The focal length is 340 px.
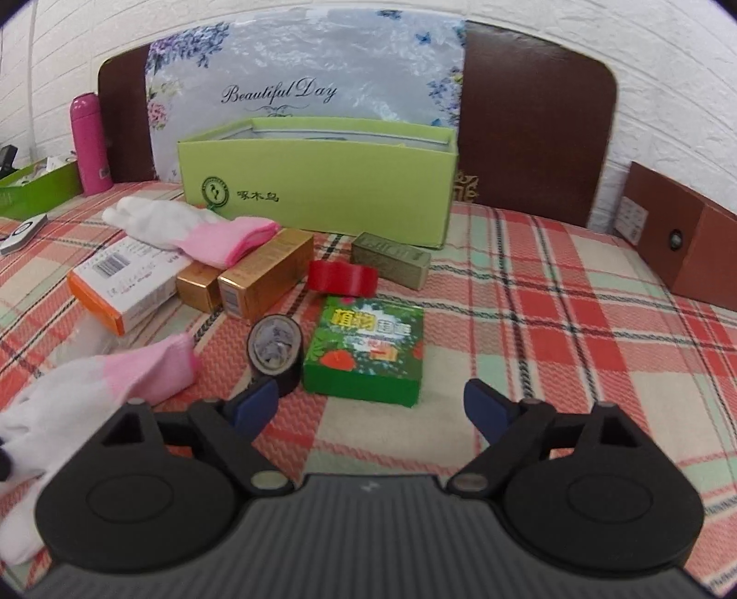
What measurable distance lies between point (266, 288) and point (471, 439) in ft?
0.50

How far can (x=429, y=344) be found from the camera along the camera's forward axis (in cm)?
21.2

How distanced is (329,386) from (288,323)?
0.04m

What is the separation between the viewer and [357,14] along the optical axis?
1.046 ft

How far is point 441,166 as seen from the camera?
256mm

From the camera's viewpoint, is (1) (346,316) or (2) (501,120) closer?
(1) (346,316)

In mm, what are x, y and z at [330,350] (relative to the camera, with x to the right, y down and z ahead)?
(-20, 27, 176)

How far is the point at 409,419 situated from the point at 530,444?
0.10 metres

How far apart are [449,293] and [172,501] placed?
0.773 feet

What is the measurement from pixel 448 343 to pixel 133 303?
0.665ft

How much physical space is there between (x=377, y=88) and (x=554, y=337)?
0.35 m

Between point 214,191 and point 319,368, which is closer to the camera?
point 319,368

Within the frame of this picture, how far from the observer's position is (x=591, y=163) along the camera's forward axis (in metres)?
0.36

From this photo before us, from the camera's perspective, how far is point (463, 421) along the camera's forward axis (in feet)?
0.54

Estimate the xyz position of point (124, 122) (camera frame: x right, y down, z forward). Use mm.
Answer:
(-442, -317, 440)

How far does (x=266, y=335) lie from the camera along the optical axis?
6.91 inches

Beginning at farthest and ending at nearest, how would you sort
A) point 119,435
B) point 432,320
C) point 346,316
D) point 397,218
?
point 397,218 > point 432,320 > point 346,316 > point 119,435

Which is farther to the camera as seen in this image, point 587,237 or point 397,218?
point 587,237

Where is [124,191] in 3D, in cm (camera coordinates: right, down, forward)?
(-40.1, -17.4, 43.8)

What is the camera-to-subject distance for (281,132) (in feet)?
1.36

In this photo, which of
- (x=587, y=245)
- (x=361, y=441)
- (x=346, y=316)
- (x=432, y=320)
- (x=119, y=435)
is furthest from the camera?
(x=587, y=245)

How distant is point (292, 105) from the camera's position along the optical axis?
15.66 inches

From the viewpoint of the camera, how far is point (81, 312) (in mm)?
206
